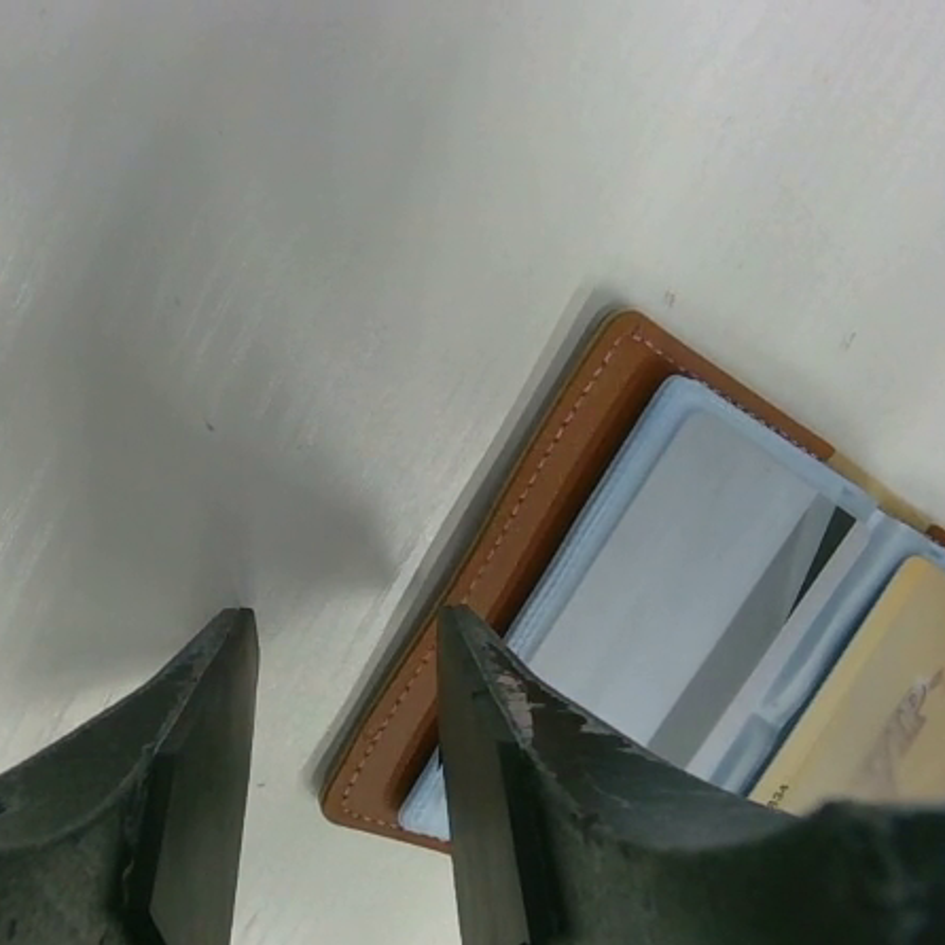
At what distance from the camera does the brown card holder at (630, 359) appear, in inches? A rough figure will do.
6 in
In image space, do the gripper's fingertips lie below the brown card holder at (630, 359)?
Yes
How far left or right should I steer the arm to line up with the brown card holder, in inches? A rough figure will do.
Right 2 in
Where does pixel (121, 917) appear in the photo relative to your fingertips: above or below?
Below
